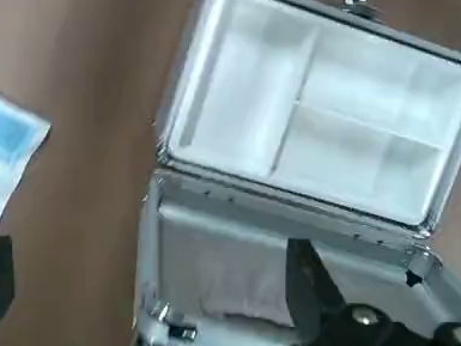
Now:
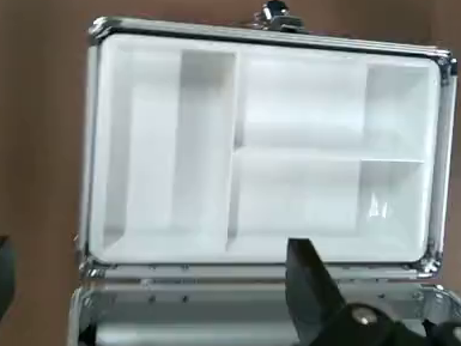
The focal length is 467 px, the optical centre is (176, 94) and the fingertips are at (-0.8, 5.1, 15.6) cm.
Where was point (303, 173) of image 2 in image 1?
[342, 133]
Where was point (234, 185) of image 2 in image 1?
[286, 129]
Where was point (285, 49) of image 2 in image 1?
[354, 30]
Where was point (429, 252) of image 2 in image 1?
[427, 220]
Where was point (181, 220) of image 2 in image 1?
[238, 145]
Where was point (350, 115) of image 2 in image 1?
[392, 97]
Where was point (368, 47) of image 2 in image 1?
[422, 45]
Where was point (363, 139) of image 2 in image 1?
[398, 119]
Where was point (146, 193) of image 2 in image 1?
[216, 117]
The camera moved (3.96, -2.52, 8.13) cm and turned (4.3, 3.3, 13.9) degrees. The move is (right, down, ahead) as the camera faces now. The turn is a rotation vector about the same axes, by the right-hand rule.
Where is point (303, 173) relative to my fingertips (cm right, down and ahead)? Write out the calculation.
Same point in image 1: (342, 133)
Lens distortion: small
Without the rotation = (342, 133) rotated by (-4.3, -3.3, -13.9) degrees = (322, 130)
Shift in y = 130 − 173 = -43 px
Pixels from centre = 130 − 94 = 36 px
Depth = (focal length × move down − pixels from centre × move ahead) / shift = (467 × (-2.52) − 36 × 8.13) / (-43) = (-1176.84 − 292.68) / (-43) = -1469.52 / (-43) = 34.2 cm
Right of the camera = (x − centre x) × depth / focal length = (303 − 176) × 34.2 / 467 = 9.3 cm
Down from the camera = (y − centre y) × depth / focal length = (173 − 94) × 34.2 / 467 = 5.8 cm
Offset = (right, down, depth) − fingertips = (9.3, 5.8, 34.2) − (-0.8, 5.1, 15.6) = (10.1, 0.7, 18.6) cm
Would the fingertips close on that exact spot? no
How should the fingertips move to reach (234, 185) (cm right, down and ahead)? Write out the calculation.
Same point in image 1: (286, 129)
Lens distortion: small
Without the rotation = (286, 129) rotated by (-4.3, -3.3, -13.9) degrees = (268, 139)
Shift in y = 139 − 185 = -46 px
Pixels from centre = 139 − 94 = 45 px
Depth = (focal length × move down − pixels from centre × move ahead) / shift = (467 × (-2.52) − 45 × 8.13) / (-46) = (-1176.84 − 365.85) / (-46) = -1542.69 / (-46) = 33.5 cm
Right of the camera = (x − centre x) × depth / focal length = (234 − 176) × 33.5 / 467 = 4.2 cm
Down from the camera = (y − centre y) × depth / focal length = (185 − 94) × 33.5 / 467 = 6.5 cm
Offset = (right, down, depth) − fingertips = (4.2, 6.5, 33.5) − (-0.8, 5.1, 15.6) = (5.0, 1.4, 17.9) cm
Would the fingertips close on that exact spot? no
